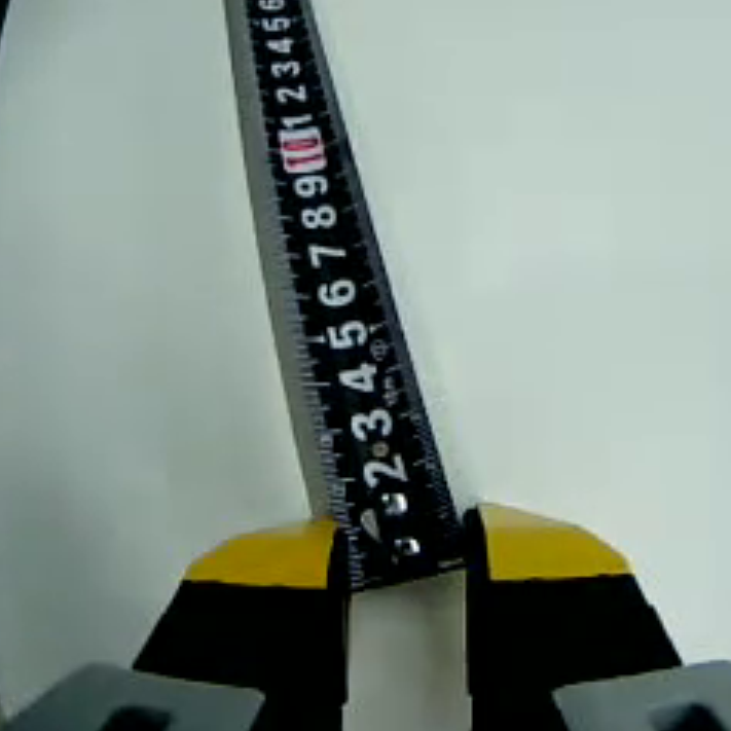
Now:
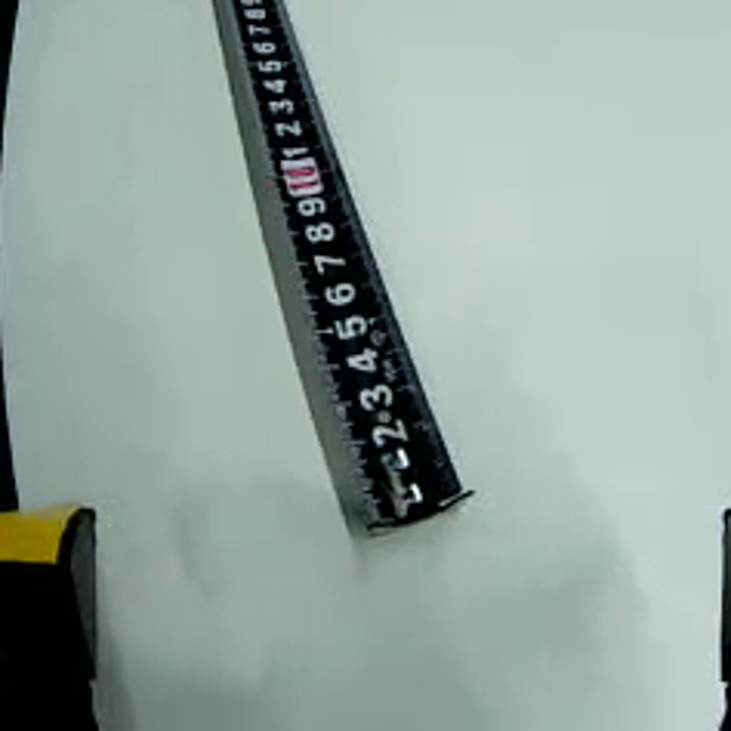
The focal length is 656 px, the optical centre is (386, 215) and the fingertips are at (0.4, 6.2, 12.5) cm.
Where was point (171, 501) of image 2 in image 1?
[129, 543]
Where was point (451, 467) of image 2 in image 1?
[455, 522]
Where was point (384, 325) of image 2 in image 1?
[387, 334]
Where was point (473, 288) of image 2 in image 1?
[494, 297]
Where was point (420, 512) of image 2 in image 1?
[414, 571]
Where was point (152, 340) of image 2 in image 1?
[122, 347]
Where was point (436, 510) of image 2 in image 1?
[434, 571]
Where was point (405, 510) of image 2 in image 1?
[396, 566]
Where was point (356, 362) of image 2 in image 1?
[350, 379]
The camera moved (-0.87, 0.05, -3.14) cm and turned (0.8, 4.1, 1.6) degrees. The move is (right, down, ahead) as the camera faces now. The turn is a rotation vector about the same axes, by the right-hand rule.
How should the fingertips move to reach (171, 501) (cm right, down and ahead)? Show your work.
Match in image 1: (129, 543)
Lens distortion: too large to triangulate
Depth ≈ 15.6 cm
Right of the camera ≈ -5.7 cm
Down from the camera ≈ 7.6 cm
From the fingertips = (right, down, depth) - fingertips = (-5.7, 7.6, 15.6) - (0.4, 6.2, 12.5) = (-6.1, 1.4, 3.1) cm
Between the fingers? no
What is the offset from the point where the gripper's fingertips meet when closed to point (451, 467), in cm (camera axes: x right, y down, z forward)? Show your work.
Match in image 1: (455, 522)
Lens distortion: too large to triangulate
Depth ≈ 15.2 cm
Right of the camera ≈ 1.6 cm
Down from the camera ≈ 6.2 cm
From the fingertips = (right, down, depth) - fingertips = (1.6, 6.2, 15.2) - (0.4, 6.2, 12.5) = (1.2, 0.0, 2.7) cm
Between the fingers? no
